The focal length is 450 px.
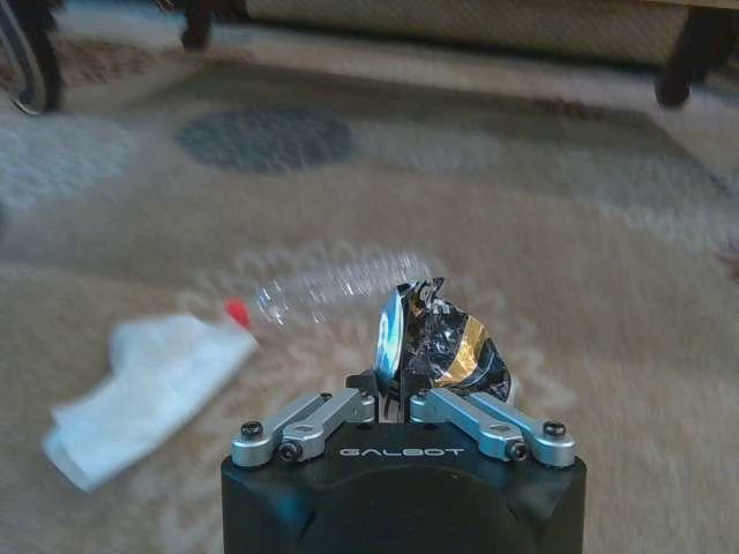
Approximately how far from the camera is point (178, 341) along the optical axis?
436mm

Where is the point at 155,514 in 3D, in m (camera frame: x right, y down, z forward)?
(-0.156, 0.175, 0.335)

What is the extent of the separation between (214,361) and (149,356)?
0.058 metres

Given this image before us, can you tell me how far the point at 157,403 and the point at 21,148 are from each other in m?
0.708

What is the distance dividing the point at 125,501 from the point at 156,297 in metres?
0.245

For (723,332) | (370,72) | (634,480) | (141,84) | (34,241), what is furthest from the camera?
(370,72)

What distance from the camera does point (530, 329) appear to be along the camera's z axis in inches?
20.81

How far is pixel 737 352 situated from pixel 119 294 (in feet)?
2.379

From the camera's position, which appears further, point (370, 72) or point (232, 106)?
point (370, 72)

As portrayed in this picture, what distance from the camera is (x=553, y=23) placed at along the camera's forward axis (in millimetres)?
1652

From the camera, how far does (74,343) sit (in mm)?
460

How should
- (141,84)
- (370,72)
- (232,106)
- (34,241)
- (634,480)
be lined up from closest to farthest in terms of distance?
(634,480) < (34,241) < (232,106) < (141,84) < (370,72)

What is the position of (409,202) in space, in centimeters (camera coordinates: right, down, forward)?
(7.6, -13.0, 75.5)

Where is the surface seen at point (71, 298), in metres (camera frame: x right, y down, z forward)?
(-0.334, 0.020, 0.512)

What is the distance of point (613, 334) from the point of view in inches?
20.95

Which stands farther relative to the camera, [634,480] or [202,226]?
[202,226]

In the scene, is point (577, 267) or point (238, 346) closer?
point (238, 346)

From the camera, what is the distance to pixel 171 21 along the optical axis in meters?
1.828

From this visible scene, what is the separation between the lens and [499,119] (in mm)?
1146

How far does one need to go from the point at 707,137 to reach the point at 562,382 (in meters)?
1.084

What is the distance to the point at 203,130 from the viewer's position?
94.3 cm

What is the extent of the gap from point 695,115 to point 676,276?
994 millimetres

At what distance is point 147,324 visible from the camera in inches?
17.83
